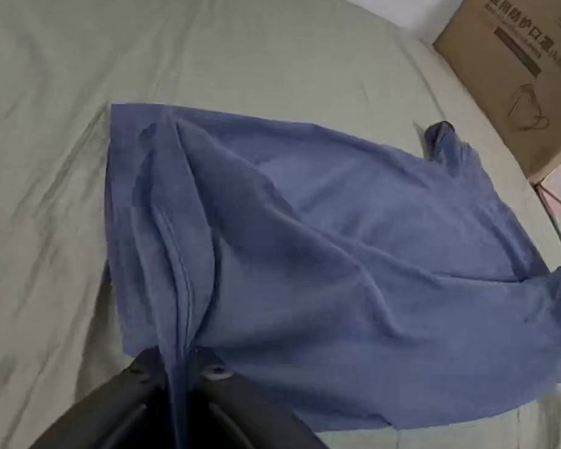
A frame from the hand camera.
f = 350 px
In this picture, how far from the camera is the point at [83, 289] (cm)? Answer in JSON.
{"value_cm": 18.7}
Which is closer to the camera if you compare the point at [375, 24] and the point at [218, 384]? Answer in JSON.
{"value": "point at [218, 384]"}
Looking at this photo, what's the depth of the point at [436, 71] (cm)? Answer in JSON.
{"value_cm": 85.1}
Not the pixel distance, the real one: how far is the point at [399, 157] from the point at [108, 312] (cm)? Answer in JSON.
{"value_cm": 36.1}
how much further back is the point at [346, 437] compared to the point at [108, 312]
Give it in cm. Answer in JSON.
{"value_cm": 3.8}
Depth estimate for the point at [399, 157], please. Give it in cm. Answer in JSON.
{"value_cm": 41.3}
